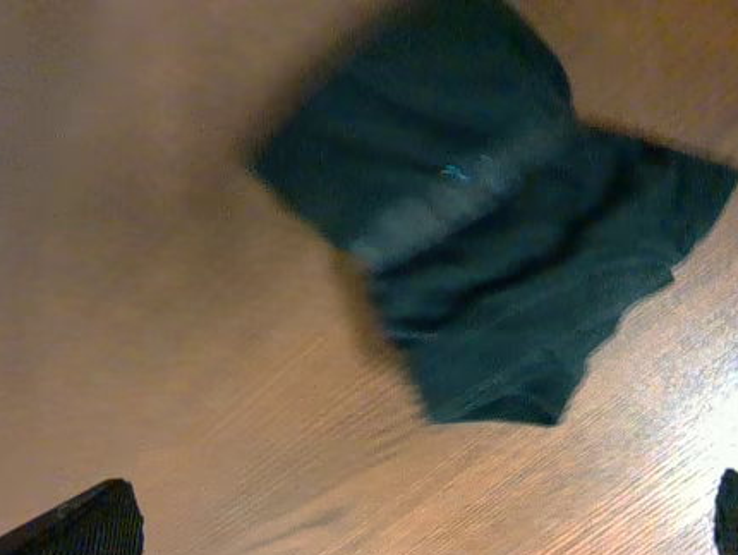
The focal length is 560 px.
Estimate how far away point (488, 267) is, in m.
0.232
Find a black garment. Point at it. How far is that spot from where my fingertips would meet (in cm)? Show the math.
Where the fingertips would meet: pixel (404, 511), depth ≈ 9.5 cm
Black garment: pixel (519, 217), depth ≈ 22.8 cm
Ahead = object depth - fingertip depth = 22.8 - 9.5 = 13.3 cm
Right of the fingertips ≈ 4.7 cm
Down from the fingertips ≈ -7.2 cm
Distance = √(ahead² + right² + down²) = √(13.3² + 4.7² + (-7.2)²) = 15.8 cm
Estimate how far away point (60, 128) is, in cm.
25.2
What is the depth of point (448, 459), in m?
0.246
